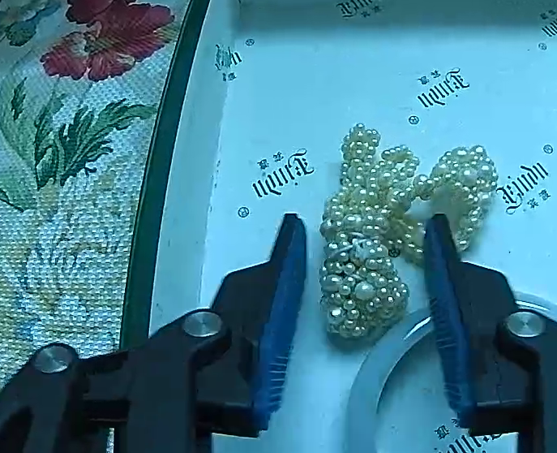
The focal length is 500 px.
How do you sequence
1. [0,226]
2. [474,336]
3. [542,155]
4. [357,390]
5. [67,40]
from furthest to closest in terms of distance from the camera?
1. [67,40]
2. [0,226]
3. [542,155]
4. [357,390]
5. [474,336]

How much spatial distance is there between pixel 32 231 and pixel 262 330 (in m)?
0.105

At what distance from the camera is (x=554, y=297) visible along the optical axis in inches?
4.75

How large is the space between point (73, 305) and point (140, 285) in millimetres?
48

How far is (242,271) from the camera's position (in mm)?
104

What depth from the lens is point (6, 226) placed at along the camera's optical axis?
0.516 feet

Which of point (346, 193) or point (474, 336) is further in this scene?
point (346, 193)

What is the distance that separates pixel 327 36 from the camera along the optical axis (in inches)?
6.53

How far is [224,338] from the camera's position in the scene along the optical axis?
85 mm

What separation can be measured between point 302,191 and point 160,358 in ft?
0.255

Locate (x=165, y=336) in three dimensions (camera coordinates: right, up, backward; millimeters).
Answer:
(-20, -19, -84)

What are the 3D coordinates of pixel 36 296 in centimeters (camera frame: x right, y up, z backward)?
(-7.7, -2.6, -14.6)

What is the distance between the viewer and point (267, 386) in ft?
0.263

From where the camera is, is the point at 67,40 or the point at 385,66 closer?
the point at 385,66

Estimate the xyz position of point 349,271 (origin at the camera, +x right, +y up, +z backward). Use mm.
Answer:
(17, -11, -119)

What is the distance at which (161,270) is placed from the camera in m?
0.116

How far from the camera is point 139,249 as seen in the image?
0.363 ft

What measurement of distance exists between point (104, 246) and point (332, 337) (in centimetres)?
7.4

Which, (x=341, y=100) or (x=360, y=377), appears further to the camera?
(x=341, y=100)

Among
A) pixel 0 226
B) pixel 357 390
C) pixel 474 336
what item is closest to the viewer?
pixel 474 336

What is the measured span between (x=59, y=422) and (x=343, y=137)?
11.4cm

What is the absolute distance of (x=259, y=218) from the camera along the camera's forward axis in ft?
0.470
